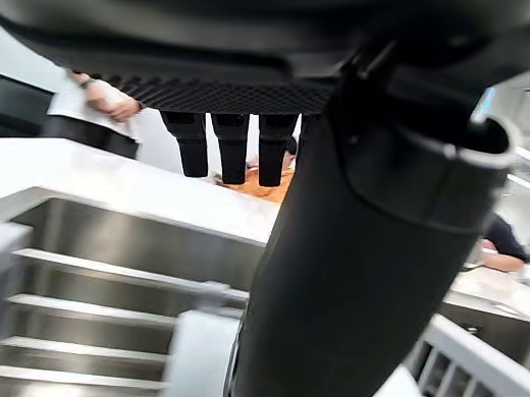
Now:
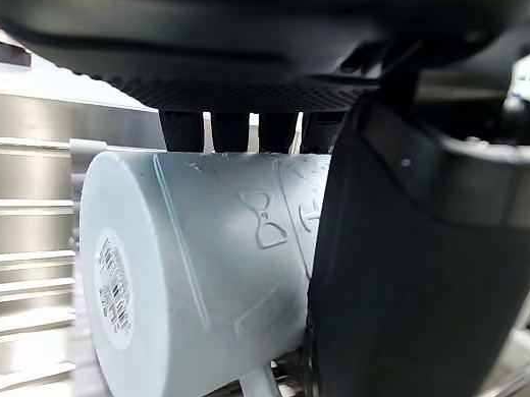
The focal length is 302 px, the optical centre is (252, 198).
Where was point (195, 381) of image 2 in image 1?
out of view
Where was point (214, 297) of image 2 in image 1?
out of view
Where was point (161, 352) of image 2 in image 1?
out of view
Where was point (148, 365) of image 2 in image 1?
out of view
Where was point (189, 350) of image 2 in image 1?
out of view
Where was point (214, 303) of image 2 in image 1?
out of view
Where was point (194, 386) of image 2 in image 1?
out of view
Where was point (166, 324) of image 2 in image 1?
out of view
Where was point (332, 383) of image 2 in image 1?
on the gripper
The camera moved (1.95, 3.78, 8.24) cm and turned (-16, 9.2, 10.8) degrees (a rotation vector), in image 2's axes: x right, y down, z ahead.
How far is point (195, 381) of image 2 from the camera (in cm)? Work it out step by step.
Same point in image 1: out of view, so can't triangulate
Depth ≈ 6.7 cm
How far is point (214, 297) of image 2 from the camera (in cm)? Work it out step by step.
Same point in image 1: out of view, so can't triangulate
Depth ≈ 6.8 cm
